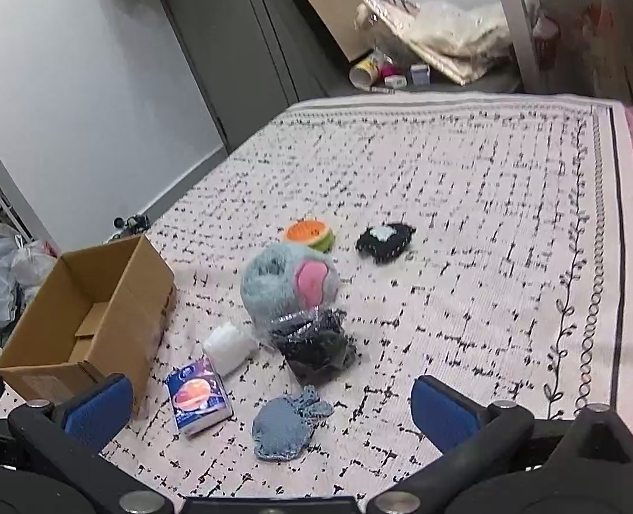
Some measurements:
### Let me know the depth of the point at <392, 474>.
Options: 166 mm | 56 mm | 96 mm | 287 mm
287 mm

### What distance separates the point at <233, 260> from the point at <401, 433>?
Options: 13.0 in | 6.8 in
13.0 in

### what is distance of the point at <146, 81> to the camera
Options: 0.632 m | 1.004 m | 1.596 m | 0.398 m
1.596 m

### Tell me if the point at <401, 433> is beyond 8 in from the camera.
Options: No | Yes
Yes

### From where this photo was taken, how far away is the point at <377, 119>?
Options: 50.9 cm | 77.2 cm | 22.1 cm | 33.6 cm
77.2 cm

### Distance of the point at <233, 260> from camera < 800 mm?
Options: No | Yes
Yes

